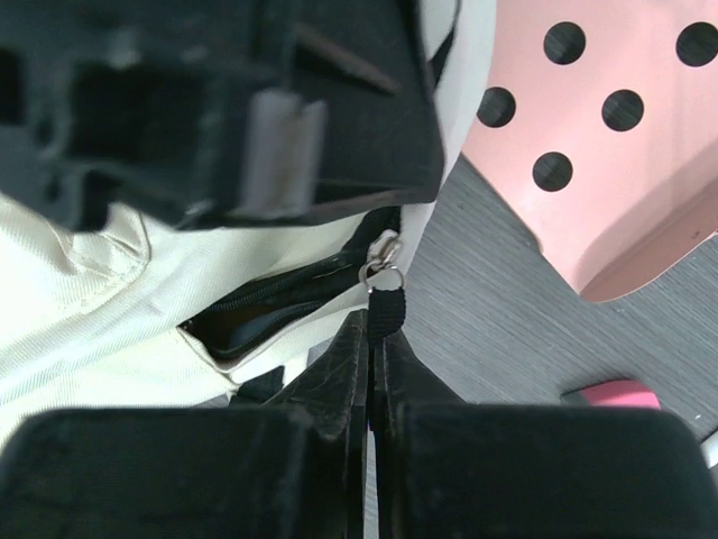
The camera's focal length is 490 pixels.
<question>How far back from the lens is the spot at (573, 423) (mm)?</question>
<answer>About 33 millimetres.</answer>
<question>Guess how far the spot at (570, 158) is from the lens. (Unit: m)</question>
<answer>About 0.236 metres.</answer>
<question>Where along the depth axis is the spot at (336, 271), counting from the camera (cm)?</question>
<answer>About 18.5 centimetres.</answer>
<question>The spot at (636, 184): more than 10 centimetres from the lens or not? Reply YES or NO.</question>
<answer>YES.</answer>
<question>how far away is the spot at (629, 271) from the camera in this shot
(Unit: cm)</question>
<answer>About 22.8 centimetres.</answer>
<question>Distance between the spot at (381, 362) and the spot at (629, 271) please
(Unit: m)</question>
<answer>About 0.179 metres.</answer>
